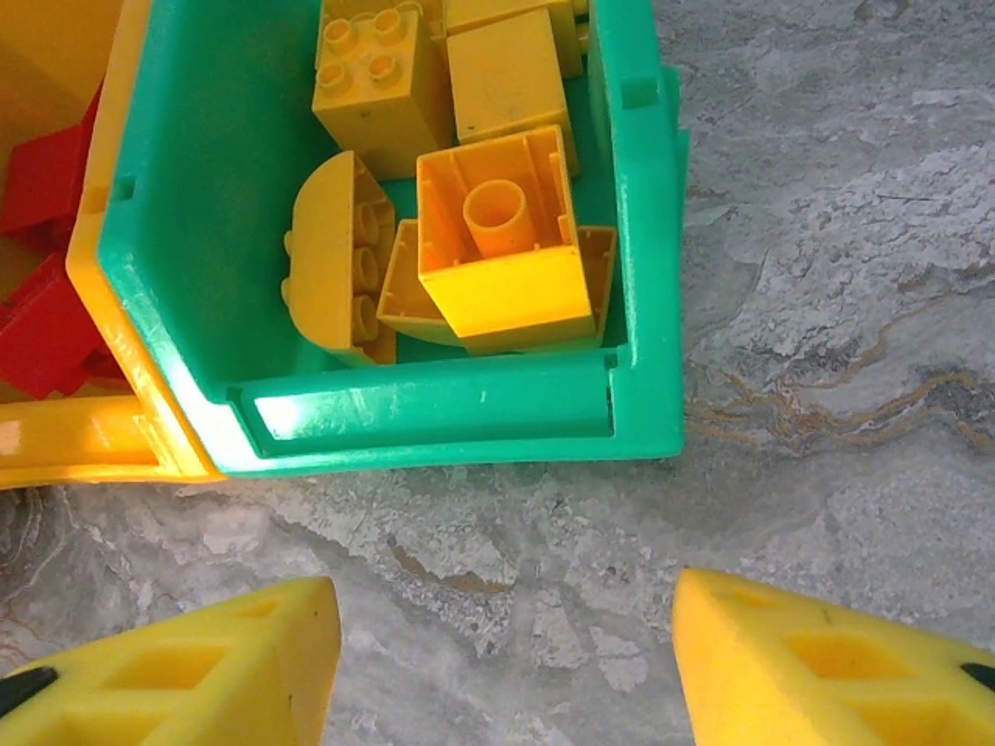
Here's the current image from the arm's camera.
<question>Relative to the yellow bin at (90, 435), is the camera's pointing error a rightward one?</question>
<answer>yes</answer>
<question>When adding a border on one side to centre the red lego at (47, 167), which side gets the border, left or right?</question>
<answer>left</answer>
